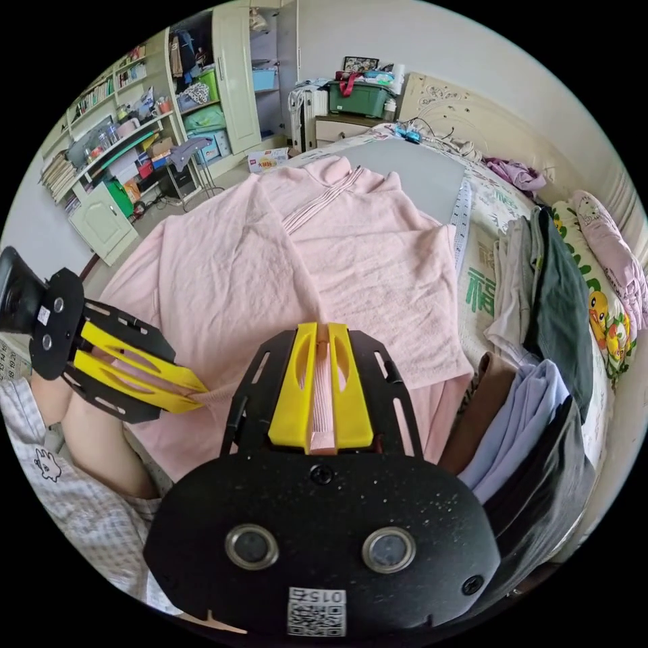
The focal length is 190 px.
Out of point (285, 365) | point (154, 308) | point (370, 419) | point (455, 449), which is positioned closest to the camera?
point (370, 419)

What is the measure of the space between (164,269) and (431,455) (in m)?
0.422

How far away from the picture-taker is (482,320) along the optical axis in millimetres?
227

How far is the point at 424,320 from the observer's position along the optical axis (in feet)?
0.663

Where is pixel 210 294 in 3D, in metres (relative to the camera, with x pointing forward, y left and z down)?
(0.207, 0.141, -0.040)

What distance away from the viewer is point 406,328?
0.651 feet

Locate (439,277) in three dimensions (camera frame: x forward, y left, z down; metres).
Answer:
(0.220, -0.153, -0.065)

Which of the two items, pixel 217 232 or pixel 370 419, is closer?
pixel 370 419

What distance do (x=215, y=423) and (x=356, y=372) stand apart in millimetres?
164

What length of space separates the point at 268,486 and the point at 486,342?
0.302 metres

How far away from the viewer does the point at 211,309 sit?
19.9 cm

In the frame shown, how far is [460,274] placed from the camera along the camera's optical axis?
26.1 centimetres

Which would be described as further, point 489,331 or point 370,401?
point 489,331

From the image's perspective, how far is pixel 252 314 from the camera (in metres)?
0.198

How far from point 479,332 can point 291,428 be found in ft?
0.934

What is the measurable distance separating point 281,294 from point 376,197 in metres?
0.265

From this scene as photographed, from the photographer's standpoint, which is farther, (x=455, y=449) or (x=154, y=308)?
(x=154, y=308)

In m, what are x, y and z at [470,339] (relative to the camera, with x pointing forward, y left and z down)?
(0.215, -0.200, 0.018)

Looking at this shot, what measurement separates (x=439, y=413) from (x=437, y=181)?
629 mm

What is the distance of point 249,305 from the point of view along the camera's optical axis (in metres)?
0.202

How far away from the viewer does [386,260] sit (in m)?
0.239

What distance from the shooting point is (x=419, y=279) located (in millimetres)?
225

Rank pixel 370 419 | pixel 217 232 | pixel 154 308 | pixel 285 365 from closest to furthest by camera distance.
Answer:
pixel 370 419
pixel 285 365
pixel 154 308
pixel 217 232
